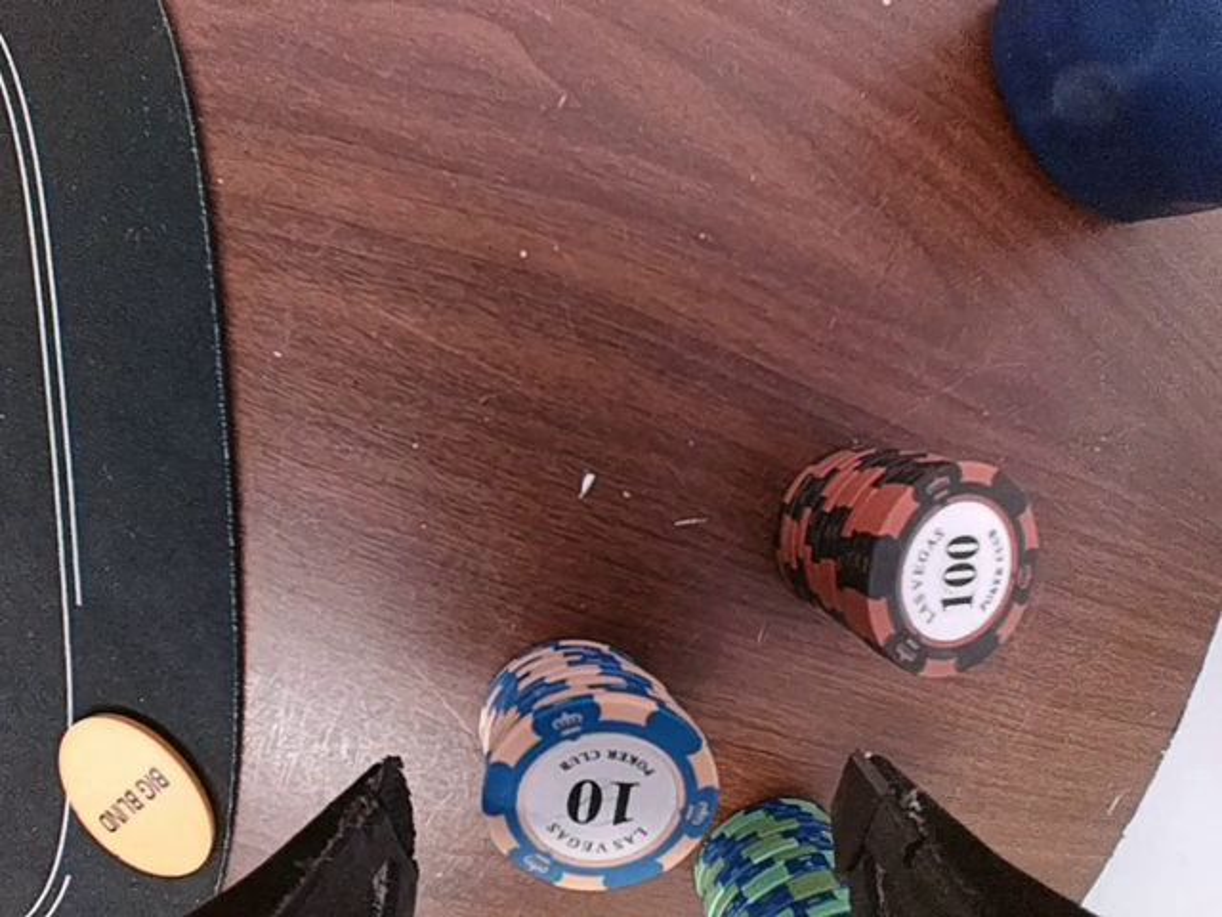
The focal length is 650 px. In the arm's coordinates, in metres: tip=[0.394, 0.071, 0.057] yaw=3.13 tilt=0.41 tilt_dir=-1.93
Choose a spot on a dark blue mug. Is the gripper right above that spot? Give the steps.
Dark blue mug: at (1110, 85)
Spot straight below the gripper: (626, 786)
Error right in the image: about 0.114 m
Error up in the image: about 0.137 m
Image right, in the arm's axes = (cos(yaw), sin(yaw)) = (cos(3.13), sin(3.13)) = (-1.000, 0.012)
Image up, in the arm's axes = (-sin(yaw), cos(yaw)) = (-0.012, -1.000)
Move = error right * image right + error up * image up = 0.114 * (-1.000, 0.012) + 0.137 * (-0.012, -1.000) = (-0.116, -0.136) m
New position = tip + move = (0.394, 0.071) + (-0.116, -0.136) = (0.278, -0.065) m
Length of the move = sqrt((-0.116)^2 + (-0.136)^2) = 0.179 m
Lined up (within 0.02 m)? 0.179 >= 0.02, so no
